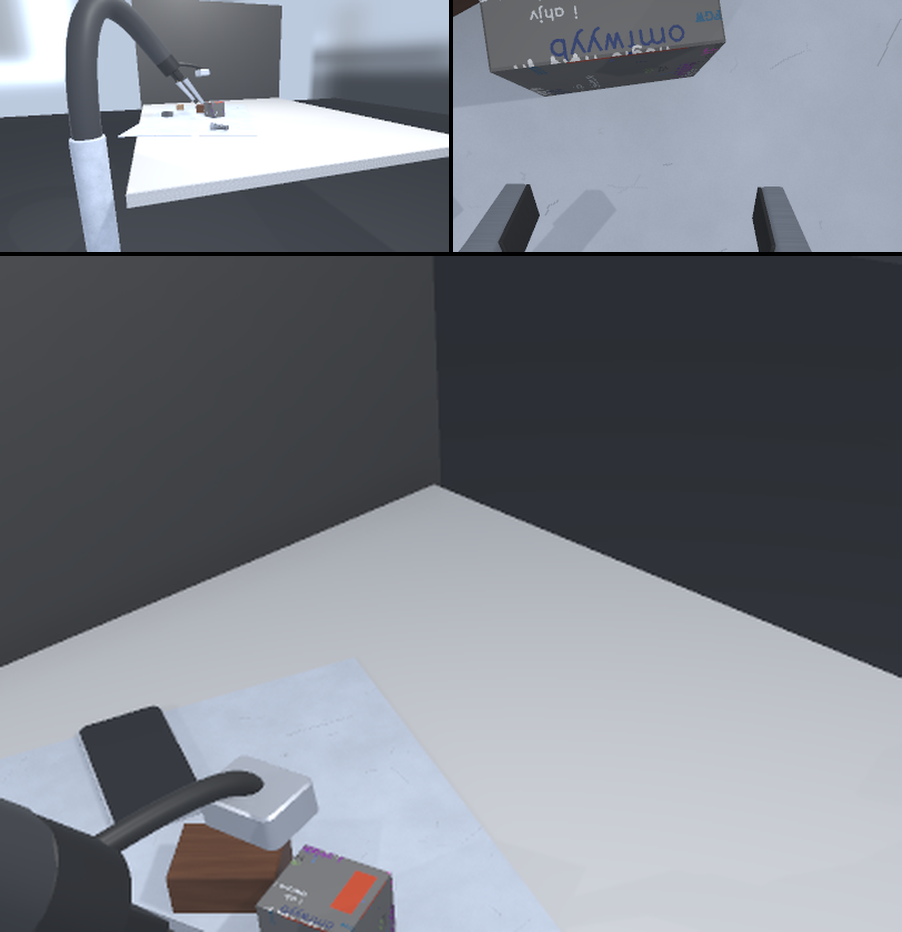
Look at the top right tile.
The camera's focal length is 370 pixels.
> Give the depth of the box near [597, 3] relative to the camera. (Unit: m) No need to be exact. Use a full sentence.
In this image, the depth of the box near [597, 3] is roughly 0.10 m.
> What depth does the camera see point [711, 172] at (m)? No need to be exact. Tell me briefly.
Looking through the camera, point [711, 172] is about 0.17 m away.
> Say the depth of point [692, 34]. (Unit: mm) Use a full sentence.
Seen from the camera, point [692, 34] lies at a depth of 107 mm.
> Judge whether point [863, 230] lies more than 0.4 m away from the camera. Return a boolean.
False
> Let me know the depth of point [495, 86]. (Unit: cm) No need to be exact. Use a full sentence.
In this image, the depth of point [495, 86] is roughly 16 cm.
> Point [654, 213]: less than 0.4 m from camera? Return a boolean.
True
